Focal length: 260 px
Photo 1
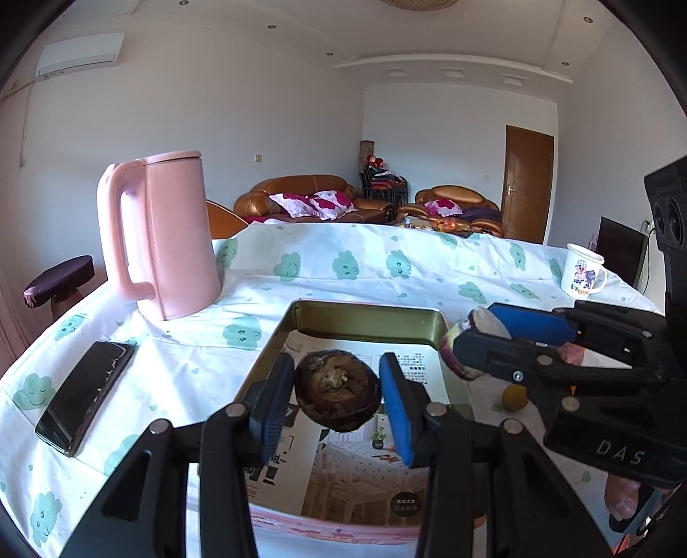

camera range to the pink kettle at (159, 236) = 10.2 in
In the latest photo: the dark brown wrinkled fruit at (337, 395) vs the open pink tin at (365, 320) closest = the dark brown wrinkled fruit
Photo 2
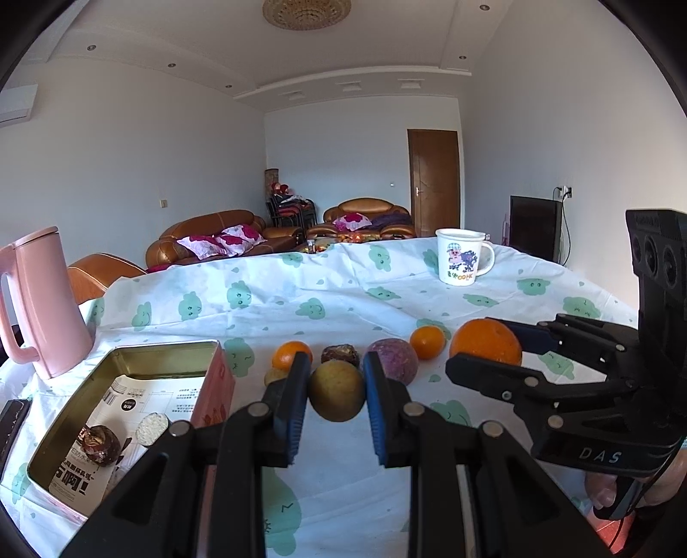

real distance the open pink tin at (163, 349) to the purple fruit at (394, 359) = 8.9 in
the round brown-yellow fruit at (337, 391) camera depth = 3.9 in
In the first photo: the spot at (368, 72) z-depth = 126.0 in
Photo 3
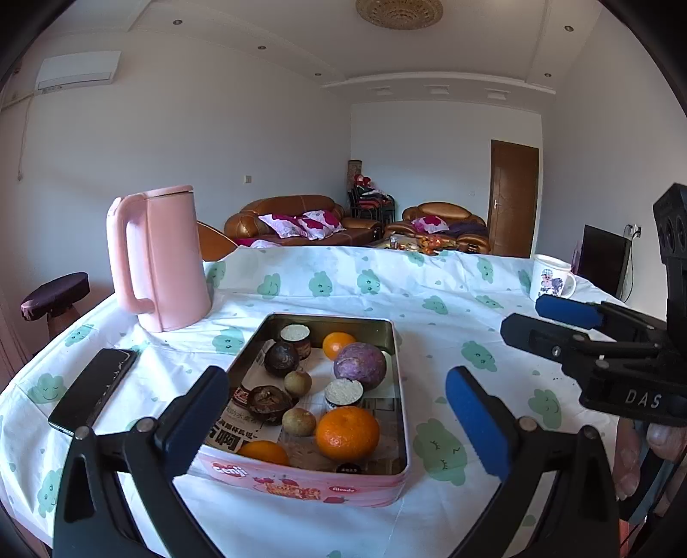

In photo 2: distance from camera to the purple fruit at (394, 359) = 7.9 in
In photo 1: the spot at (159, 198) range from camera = 9.6 in
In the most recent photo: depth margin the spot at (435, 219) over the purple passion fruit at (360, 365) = 128.3 in
